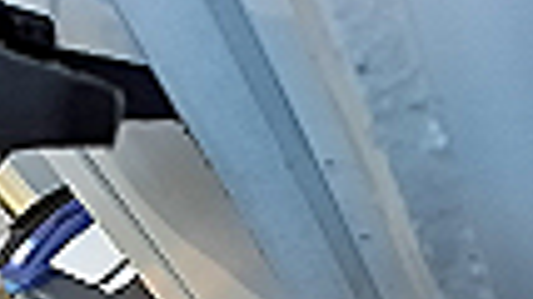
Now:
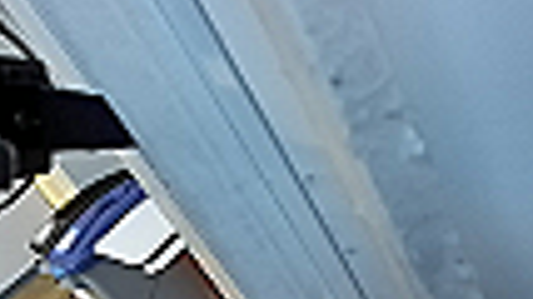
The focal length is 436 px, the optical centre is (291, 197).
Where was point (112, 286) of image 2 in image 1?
out of view
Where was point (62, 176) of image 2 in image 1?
[18, 181]
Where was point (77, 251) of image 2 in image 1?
[32, 266]
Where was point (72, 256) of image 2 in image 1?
[26, 271]
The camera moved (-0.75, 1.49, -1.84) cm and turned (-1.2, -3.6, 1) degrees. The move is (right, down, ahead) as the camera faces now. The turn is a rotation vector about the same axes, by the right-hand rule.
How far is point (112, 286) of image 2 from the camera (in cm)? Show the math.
Same point in image 1: out of view, so can't triangulate
Depth by eye ≈ 130.4 cm
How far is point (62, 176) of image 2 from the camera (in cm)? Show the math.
Same point in image 1: (18, 181)
Lens distortion: small
Without the rotation = (18, 181) rotated by (1.2, 3.6, -1) degrees = (54, 177)
Shift in x = 54 − 62 = -8 px, too small to triangulate
Depth by eye ≈ 167.2 cm
